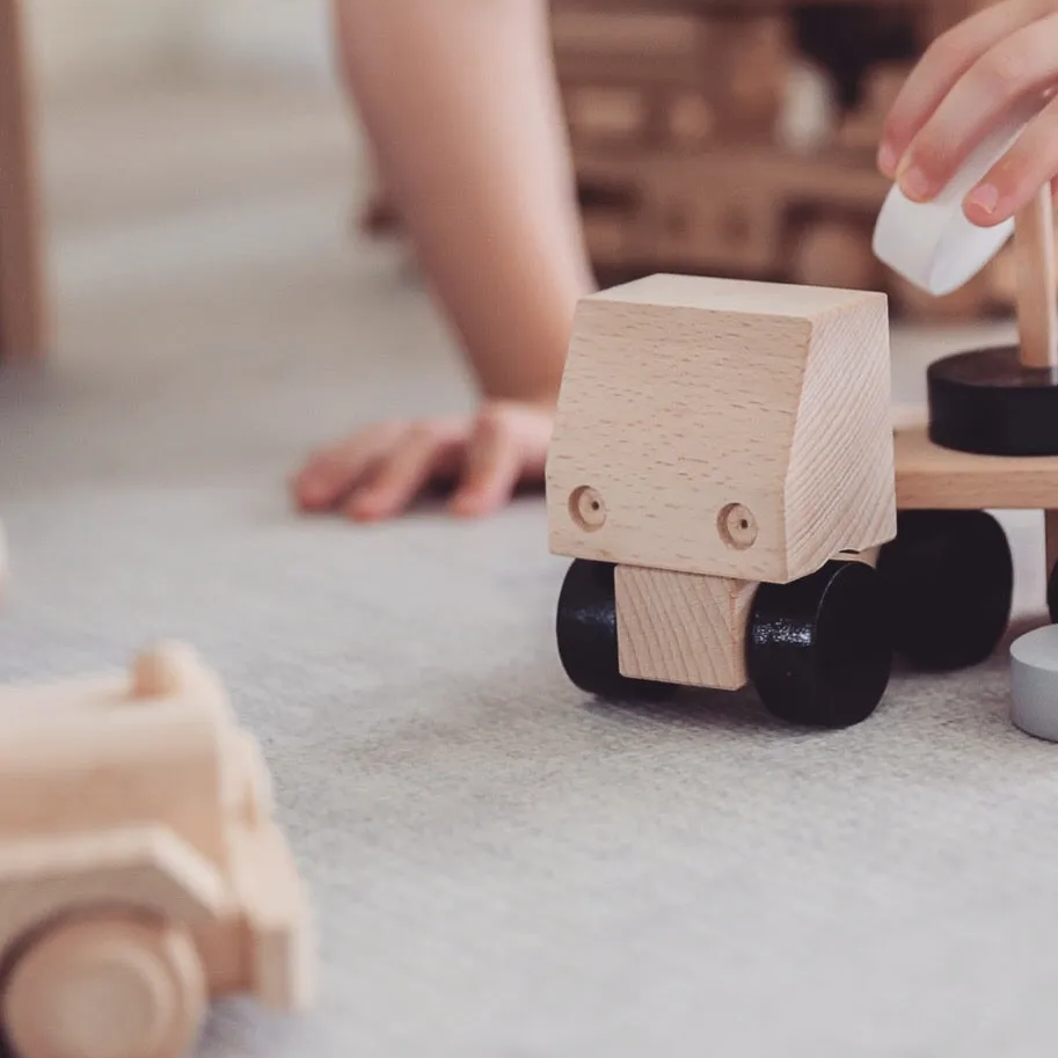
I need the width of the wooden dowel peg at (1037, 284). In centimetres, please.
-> 0.9cm
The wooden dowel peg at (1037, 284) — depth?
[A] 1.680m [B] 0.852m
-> B
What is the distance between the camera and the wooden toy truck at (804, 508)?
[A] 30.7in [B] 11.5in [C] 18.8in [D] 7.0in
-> A
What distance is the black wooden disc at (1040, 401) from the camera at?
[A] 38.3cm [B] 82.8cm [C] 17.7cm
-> B
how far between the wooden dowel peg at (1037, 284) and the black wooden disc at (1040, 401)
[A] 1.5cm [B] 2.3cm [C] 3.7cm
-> C
